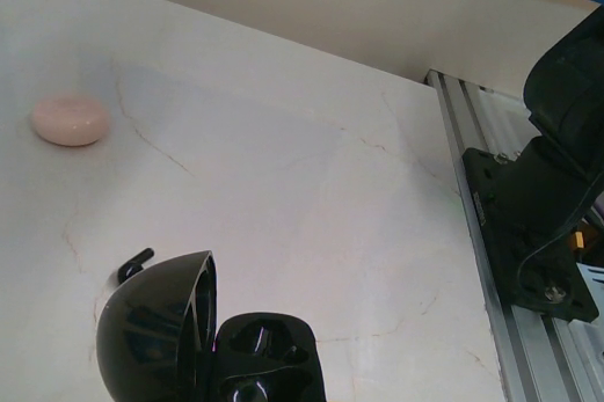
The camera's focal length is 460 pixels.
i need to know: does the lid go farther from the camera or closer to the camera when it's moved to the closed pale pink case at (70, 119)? Farther
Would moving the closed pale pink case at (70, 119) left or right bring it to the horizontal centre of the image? Right
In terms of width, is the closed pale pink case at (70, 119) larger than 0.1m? No
